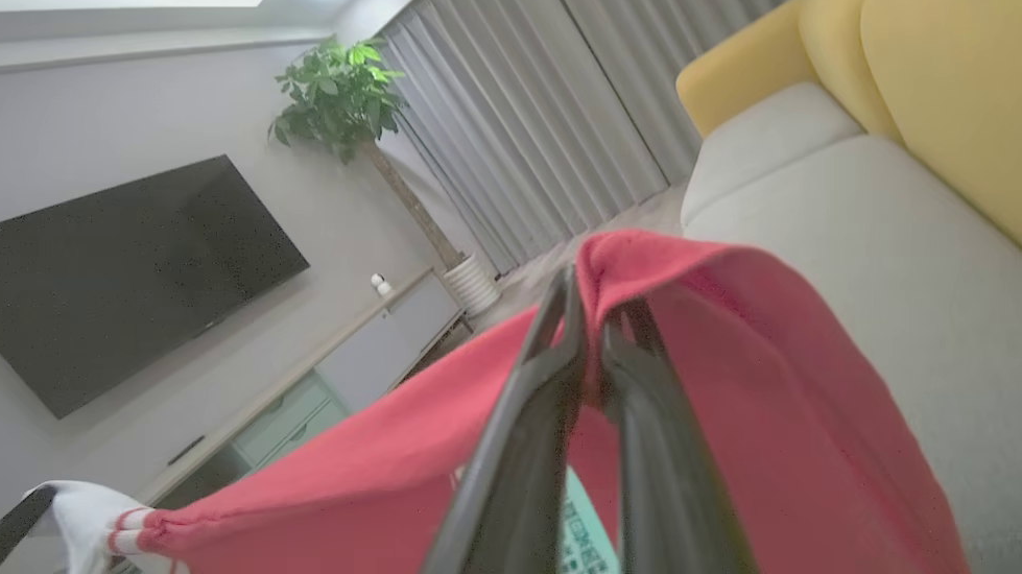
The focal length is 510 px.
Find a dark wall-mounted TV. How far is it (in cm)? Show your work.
Location: (102, 278)
Edges: (77, 200), (169, 351)
Size in the image = sqrt((169 - 77)^2 + (351 - 200)^2) = 177 px
Actual size ≈ 71.6 cm
Depth = focal length * actual size / size in the image = 510 * 71.6 / 177 = 206.3 cm
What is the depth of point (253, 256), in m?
2.548
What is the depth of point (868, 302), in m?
0.655
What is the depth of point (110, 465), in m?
1.804
